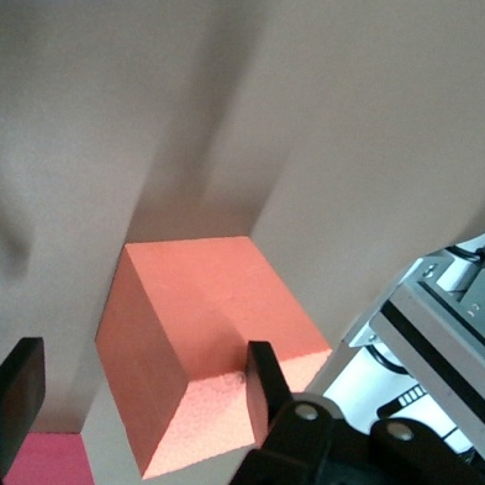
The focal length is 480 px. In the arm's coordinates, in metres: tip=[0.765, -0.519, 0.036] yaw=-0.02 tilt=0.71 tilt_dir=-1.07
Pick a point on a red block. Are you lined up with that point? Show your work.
Red block: pixel (42, 460)
Spot straight below the gripper: (145, 374)
Error right in the picture ≈ -0.047 m
Error up in the picture ≈ -0.092 m
Picture right, in the arm's axes = (cos(yaw), sin(yaw)) = (cos(-0.02), sin(-0.02)) = (1.000, -0.020)
Picture up, in the arm's axes = (-sin(yaw), cos(yaw)) = (0.020, 1.000)
Move = error right × picture right + error up × picture up = -0.047 × (1.000, -0.020) + (-0.092) × (0.020, 1.000) = (-0.049, -0.091) m
Goal = tip + move = (0.765, -0.519) + (-0.049, -0.091) = (0.716, -0.610) m
Distance to move = √((-0.049)² + (-0.091)²) = 0.103 m
Lined up (within 0.02 m)? 0.103 ≥ 0.02, so no
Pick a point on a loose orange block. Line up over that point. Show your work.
Loose orange block: pixel (209, 323)
Spot straight below the gripper: (145, 374)
Error right in the picture ≈ 0.025 m
Error up in the picture ≈ 0.014 m
Picture right, in the arm's axes = (cos(yaw), sin(yaw)) = (cos(-0.02), sin(-0.02)) = (1.000, -0.020)
Picture up, in the arm's axes = (-sin(yaw), cos(yaw)) = (0.020, 1.000)
Move = error right × picture right + error up × picture up = 0.025 × (1.000, -0.020) + 0.014 × (0.020, 1.000) = (0.025, 0.013) m
Goal = tip + move = (0.765, -0.519) + (0.025, 0.013) = (0.790, -0.506) m
Distance to move = √(0.025² + 0.013²) = 0.028 m
Already lined up (within 0.02 m)? 0.028 ≥ 0.02, so no
